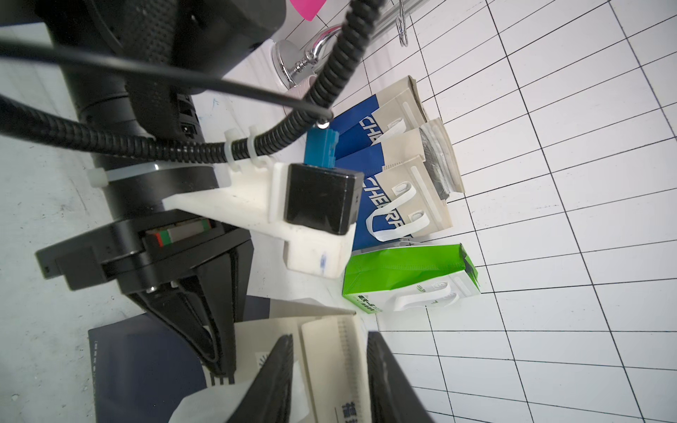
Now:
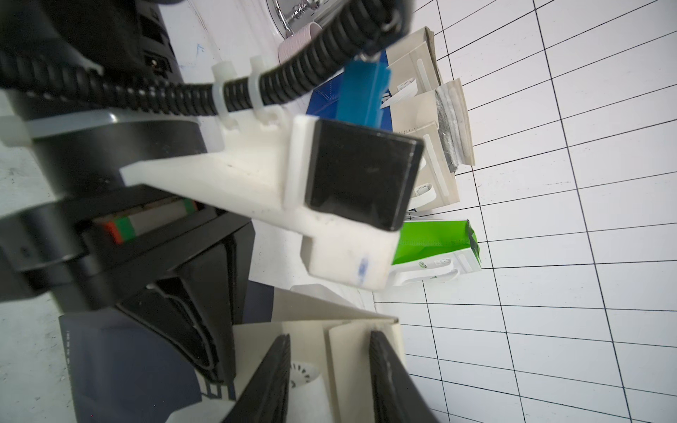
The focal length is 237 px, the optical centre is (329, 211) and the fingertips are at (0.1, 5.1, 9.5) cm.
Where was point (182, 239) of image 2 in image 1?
[200, 247]
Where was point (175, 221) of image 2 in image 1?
[196, 235]
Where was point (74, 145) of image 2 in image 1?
[133, 185]
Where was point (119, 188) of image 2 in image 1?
[161, 211]
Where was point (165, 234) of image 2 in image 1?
[190, 242]
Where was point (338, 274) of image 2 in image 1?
[307, 267]
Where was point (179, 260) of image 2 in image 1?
[198, 261]
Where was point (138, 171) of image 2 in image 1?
[173, 201]
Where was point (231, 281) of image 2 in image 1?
[234, 285]
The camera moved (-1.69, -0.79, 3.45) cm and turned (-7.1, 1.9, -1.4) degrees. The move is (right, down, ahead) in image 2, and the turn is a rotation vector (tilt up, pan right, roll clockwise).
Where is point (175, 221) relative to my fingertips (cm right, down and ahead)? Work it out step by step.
In image 1: (196, 235)
Lens distortion: small, but non-square pixels can throw off triangulation
Depth by eye ≈ 8.8 cm
Right of the camera = (x − centre x) × depth ÷ focal length = (175 − 329) × 8.8 ÷ 237 = -5.7 cm
Down from the camera = (y − centre y) × depth ÷ focal length = (221 − 211) × 8.8 ÷ 237 = 0.4 cm
Offset = (right, down, depth) − fingertips = (-5.7, 0.4, 8.8) − (0.1, 5.1, 9.5) = (-5.8, -4.7, -0.7) cm
Between the fingers? no
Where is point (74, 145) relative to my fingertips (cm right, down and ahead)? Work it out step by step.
In image 1: (133, 185)
Lens distortion: small
Corrected for the turn = (133, 185) rotated by (7.1, -1.9, 1.4) degrees = (116, 148)
Disparity in x = 116 − 74 = 42 px
Pixels from centre = 116 − 329 = -213 px
Depth = (focal length × move right − pixels from centre × move ahead) ÷ disparity = (237 × (-1.69) − (-213) × 3.45) ÷ 42 = (-400.53 − (-734.85)) ÷ 42 = 334.32 ÷ 42 = 8.0 cm
Right of the camera = (x − centre x) × depth ÷ focal length = (74 − 329) × 8.0 ÷ 237 = -8.6 cm
Down from the camera = (y − centre y) × depth ÷ focal length = (145 − 211) × 8.0 ÷ 237 = -2.2 cm
Offset = (right, down, depth) − fingertips = (-8.6, -2.2, 8.0) − (0.1, 5.1, 9.5) = (-8.7, -7.3, -1.5) cm
Between the fingers? no
